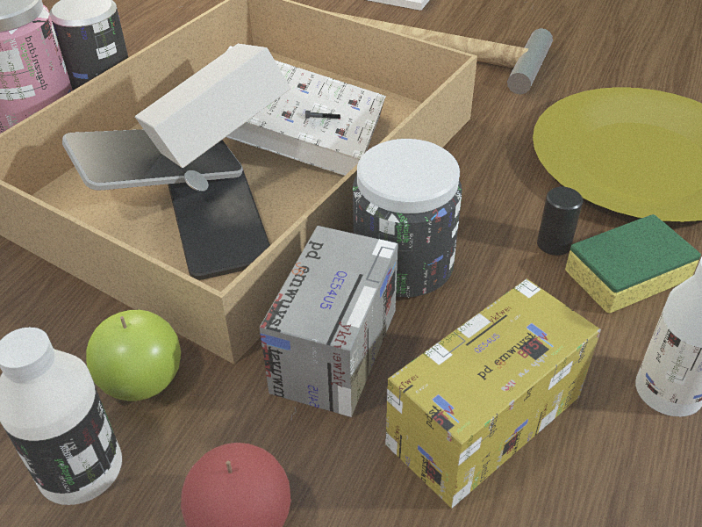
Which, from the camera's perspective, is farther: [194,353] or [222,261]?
[222,261]

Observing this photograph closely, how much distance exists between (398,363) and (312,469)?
0.112 metres

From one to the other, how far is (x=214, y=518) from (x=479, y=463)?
6.69 inches

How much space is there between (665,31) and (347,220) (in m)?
0.560

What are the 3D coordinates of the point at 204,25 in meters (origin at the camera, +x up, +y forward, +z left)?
(0.265, 0.860, 0.163)

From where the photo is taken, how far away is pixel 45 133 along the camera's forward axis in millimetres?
730

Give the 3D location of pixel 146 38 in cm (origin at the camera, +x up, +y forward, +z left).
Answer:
(28.4, 97.2, 25.9)

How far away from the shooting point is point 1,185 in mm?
640

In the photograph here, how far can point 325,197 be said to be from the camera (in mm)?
623

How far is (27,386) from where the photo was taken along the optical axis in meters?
0.445

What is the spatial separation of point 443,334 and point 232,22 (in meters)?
0.488

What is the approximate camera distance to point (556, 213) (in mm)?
647

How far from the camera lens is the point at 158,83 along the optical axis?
83.3cm

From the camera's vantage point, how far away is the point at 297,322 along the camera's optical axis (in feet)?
1.719

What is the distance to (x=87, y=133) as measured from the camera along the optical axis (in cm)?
69.9

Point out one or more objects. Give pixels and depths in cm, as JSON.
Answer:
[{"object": "jar", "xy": [411, 209], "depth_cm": 57.5}, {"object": "coin", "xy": [196, 181], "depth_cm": 70.1}]

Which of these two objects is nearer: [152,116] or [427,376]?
[427,376]

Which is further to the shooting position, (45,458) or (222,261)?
(222,261)
